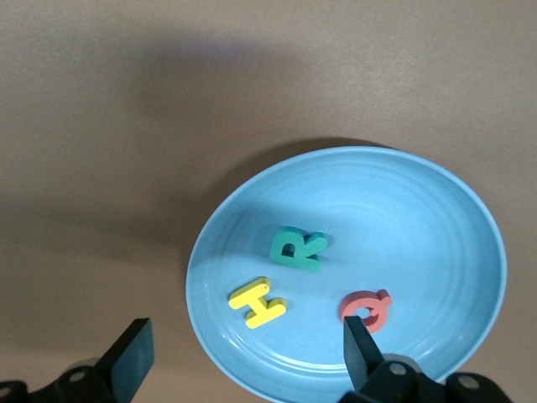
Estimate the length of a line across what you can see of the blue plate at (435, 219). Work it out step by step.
Actual span ≈ 19.0 cm
Edge pixels: (187, 304), (501, 240)
Span in the image = sqrt((501 - 187)^2 + (304 - 240)^2) = 320 px
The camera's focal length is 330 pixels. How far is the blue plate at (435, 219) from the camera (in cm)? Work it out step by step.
Distance from the camera = focal length * actual span / span in the image = 330 * 19.0 / 320 = 19.6 cm
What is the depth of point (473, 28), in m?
0.17
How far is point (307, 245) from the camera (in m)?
0.20
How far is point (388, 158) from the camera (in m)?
0.18
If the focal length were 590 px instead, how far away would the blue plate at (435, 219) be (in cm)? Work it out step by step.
Distance from the camera = focal length * actual span / span in the image = 590 * 19.0 / 320 = 35.0 cm
